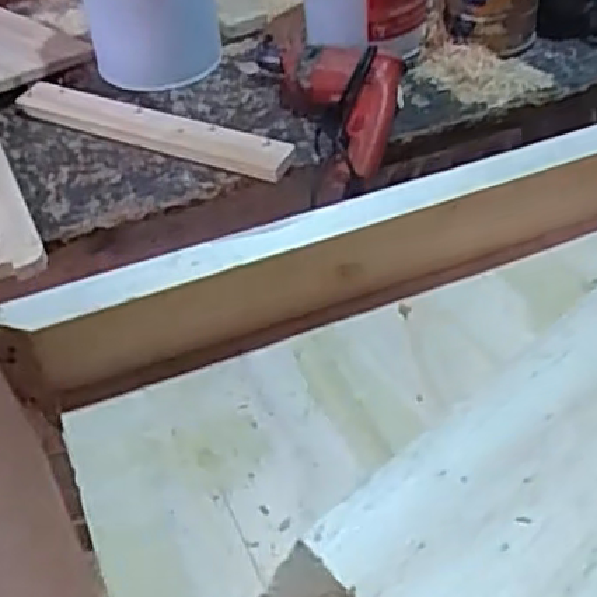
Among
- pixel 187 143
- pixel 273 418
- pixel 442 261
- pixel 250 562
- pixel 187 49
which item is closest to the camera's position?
pixel 250 562

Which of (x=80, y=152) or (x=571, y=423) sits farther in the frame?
(x=80, y=152)

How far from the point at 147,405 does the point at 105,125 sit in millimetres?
909

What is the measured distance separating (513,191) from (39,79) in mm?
1016

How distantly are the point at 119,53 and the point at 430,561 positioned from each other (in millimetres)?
1326

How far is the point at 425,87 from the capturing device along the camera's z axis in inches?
43.84

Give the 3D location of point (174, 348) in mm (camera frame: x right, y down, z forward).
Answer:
(-45, 18, 318)

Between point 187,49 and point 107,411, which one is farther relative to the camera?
point 187,49

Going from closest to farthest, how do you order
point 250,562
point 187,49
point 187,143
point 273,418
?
point 250,562, point 273,418, point 187,143, point 187,49

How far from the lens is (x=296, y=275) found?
0.320 m

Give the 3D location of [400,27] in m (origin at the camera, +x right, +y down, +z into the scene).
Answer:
(0.134, -0.357, 1.129)

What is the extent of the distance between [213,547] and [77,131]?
96.8 centimetres

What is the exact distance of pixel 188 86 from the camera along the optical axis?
1196mm

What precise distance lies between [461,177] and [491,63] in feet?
2.771

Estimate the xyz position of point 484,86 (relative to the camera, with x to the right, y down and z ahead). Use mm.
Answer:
(243, -278, 1126)

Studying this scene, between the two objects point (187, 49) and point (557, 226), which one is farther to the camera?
point (187, 49)

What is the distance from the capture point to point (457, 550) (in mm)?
240

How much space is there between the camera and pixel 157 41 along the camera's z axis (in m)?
1.343

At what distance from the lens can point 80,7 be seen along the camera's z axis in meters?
1.373

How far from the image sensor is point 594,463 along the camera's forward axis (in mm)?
257

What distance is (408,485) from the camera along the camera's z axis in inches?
10.04

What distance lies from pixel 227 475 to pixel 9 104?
1023 millimetres

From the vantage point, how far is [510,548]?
239 mm
